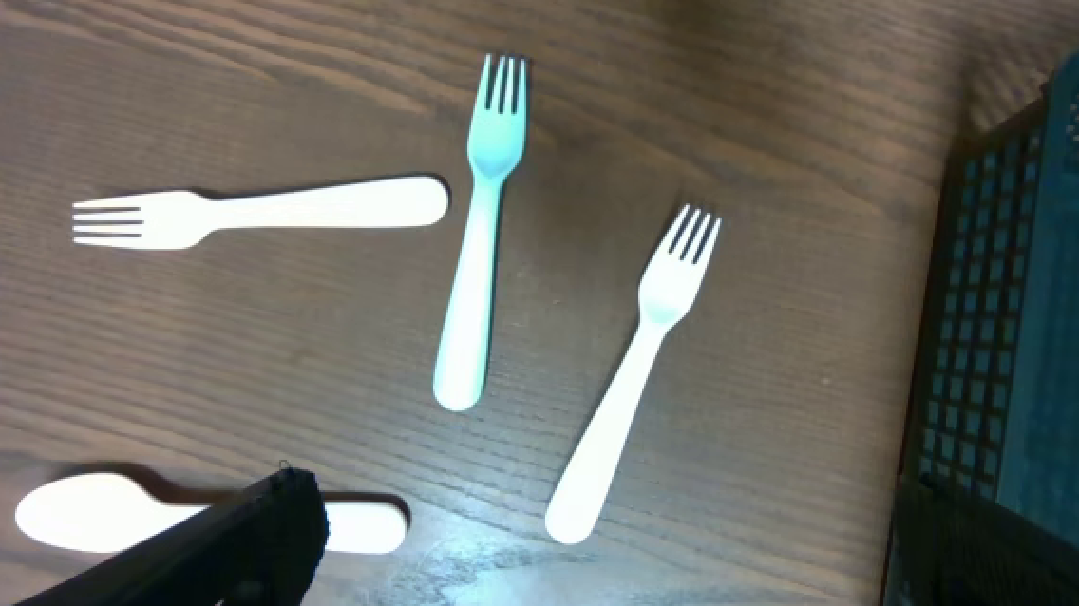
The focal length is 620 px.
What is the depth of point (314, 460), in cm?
27.7
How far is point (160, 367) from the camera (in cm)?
27.6
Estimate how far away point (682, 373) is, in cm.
28.7
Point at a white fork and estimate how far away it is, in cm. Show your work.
Location: (156, 219)
Endpoints: (75, 225), (447, 203)
Apparent size = √((447 − 75)² + (225 − 203)²) = 373 px
Actual size ≈ 16.9 cm
Distance = focal length × actual size / apparent size = 620 × 16.9 / 373 = 28.1 cm
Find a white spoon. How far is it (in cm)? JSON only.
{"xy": [94, 513], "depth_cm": 26.6}
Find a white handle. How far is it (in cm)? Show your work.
Location: (584, 487)
Endpoints: (560, 539), (657, 327)
Apparent size = √((657 − 560)² + (539 − 327)²) = 233 px
Actual size ≈ 10.6 cm
Distance = focal length × actual size / apparent size = 620 × 10.6 / 233 = 28.2 cm
